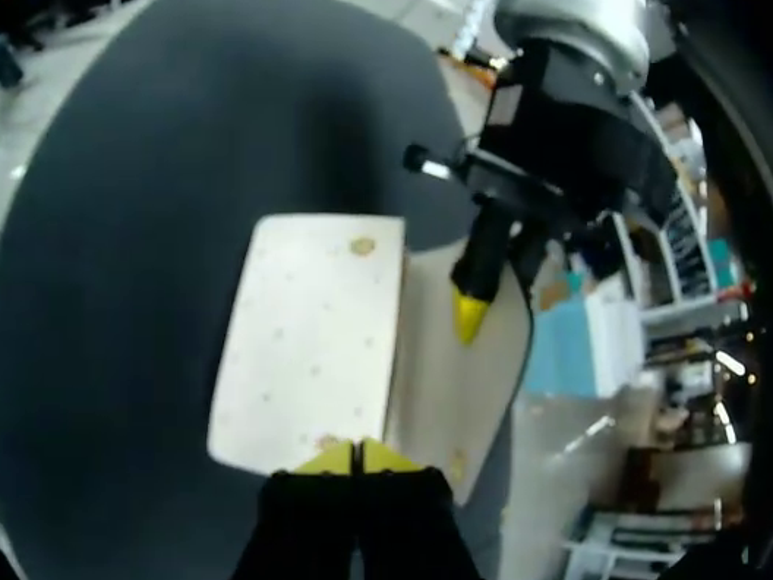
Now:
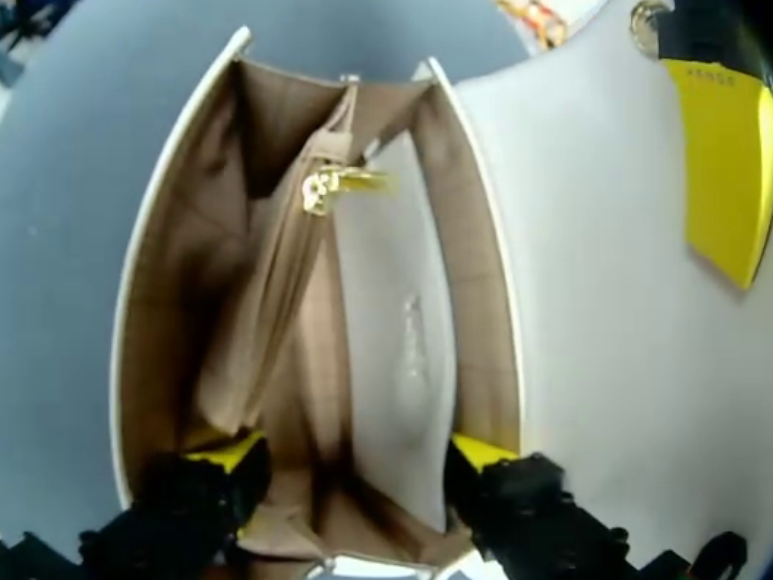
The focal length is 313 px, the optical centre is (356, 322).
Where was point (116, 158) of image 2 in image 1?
[156, 230]
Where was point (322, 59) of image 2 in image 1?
[302, 167]
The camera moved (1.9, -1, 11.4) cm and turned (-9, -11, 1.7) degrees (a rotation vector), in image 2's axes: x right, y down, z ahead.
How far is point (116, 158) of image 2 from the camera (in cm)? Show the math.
Match in image 1: (156, 230)
Lens distortion: too large to triangulate
Depth ≈ 14.2 cm
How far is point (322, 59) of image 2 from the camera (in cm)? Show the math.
Match in image 1: (302, 167)
Lens distortion: too large to triangulate
Depth ≈ 19.1 cm
